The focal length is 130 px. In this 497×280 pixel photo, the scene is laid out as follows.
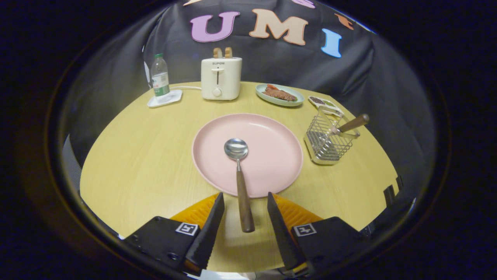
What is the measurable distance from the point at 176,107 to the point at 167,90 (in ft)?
0.341

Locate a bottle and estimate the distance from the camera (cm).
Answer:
(160, 75), 28.1 cm

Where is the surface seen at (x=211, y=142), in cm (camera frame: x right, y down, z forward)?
(-8.0, -0.6, 24.9)

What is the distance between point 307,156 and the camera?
10.49 inches

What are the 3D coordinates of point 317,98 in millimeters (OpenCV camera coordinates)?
(341, -274, 555)

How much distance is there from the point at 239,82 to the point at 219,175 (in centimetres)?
34.0

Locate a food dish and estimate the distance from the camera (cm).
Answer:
[279, 94], 42.0 cm

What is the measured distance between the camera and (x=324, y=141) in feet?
0.729

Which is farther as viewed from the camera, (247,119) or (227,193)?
(247,119)

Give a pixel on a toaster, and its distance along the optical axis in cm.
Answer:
(221, 79), 32.7 cm

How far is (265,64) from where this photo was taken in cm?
62.7

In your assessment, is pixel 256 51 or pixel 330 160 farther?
pixel 256 51

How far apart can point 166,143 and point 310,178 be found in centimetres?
31.7

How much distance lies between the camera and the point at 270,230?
0.141m

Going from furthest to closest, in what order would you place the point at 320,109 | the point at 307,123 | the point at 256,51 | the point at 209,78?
the point at 256,51, the point at 307,123, the point at 209,78, the point at 320,109

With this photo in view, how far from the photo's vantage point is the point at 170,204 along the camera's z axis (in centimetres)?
15.0

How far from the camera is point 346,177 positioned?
23.1cm

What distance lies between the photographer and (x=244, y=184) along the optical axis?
0.533ft

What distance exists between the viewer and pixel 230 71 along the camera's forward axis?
31.3cm

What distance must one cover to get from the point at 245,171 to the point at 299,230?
0.525 feet

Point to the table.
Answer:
[136, 156]
